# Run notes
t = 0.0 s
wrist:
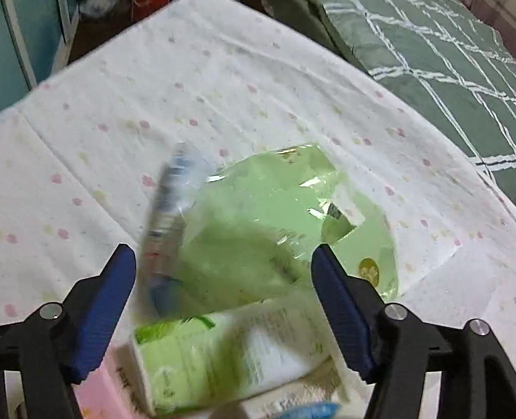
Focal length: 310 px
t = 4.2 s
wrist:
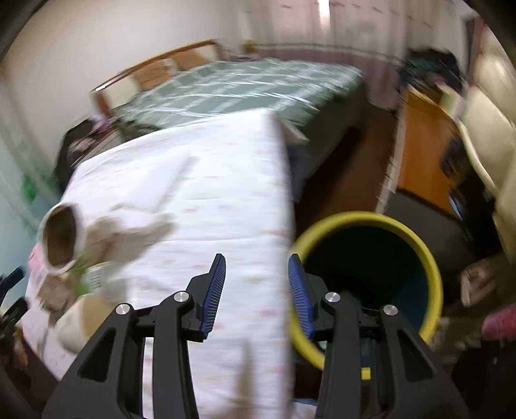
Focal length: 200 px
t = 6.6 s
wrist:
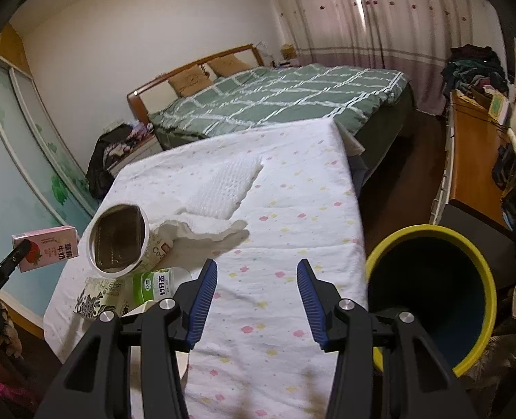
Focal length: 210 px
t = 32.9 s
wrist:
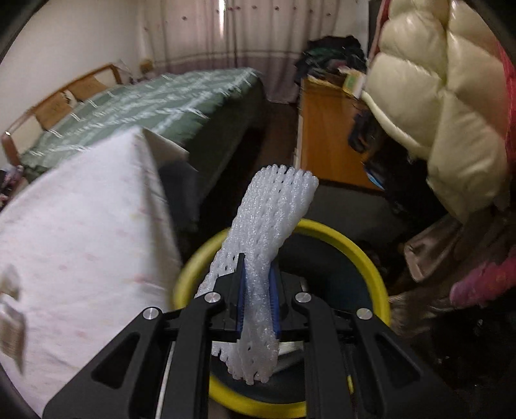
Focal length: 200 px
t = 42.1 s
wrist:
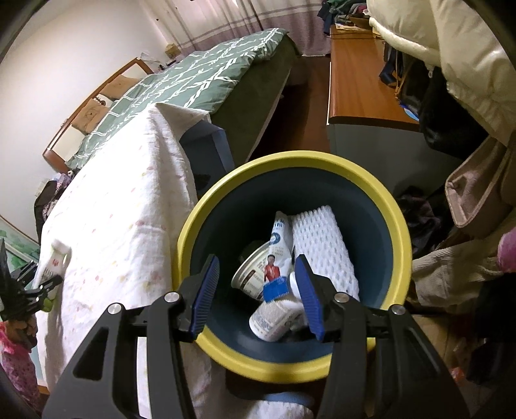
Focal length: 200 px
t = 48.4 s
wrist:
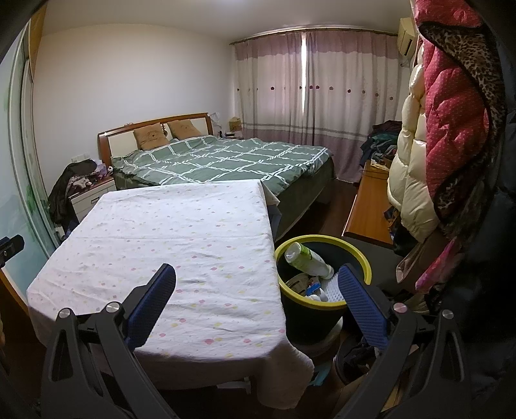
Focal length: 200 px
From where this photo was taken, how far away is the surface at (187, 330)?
Around 23.1 cm.

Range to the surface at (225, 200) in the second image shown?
Around 26.1 cm.

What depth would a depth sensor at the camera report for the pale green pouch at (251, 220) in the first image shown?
Around 15.9 cm.

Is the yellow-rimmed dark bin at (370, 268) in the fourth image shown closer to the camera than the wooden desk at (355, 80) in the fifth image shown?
Yes.

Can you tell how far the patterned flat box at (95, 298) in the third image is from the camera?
Around 21.2 cm.

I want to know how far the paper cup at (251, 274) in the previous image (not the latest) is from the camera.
Around 23.5 cm.

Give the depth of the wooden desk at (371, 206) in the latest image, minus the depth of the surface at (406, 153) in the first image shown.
62.4 cm.

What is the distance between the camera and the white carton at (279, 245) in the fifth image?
Around 23.3 cm.

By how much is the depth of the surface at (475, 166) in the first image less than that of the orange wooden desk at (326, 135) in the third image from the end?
37.1 cm.

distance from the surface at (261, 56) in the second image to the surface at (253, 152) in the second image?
Around 324.5 cm.

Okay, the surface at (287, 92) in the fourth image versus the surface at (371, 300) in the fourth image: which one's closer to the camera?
The surface at (371, 300) in the fourth image.

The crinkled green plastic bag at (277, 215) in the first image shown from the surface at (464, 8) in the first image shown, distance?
Around 245.2 cm.

